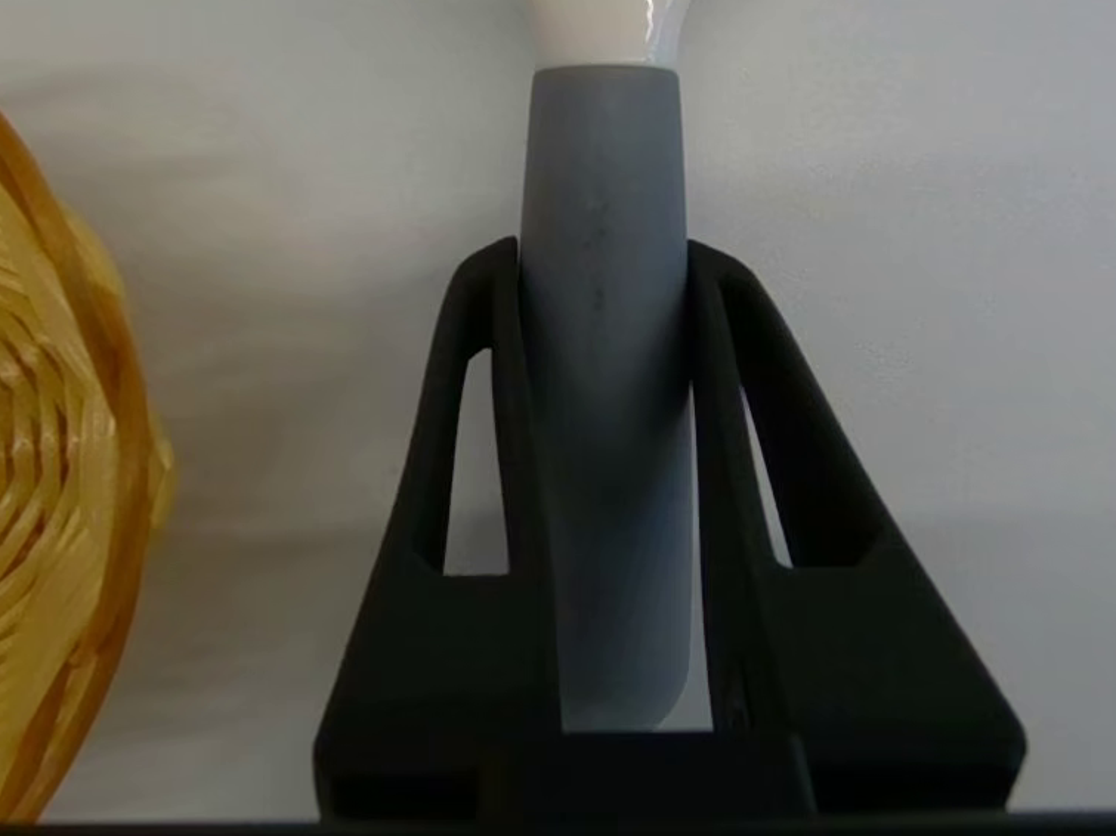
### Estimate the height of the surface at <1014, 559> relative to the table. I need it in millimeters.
0

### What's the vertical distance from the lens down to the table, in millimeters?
145

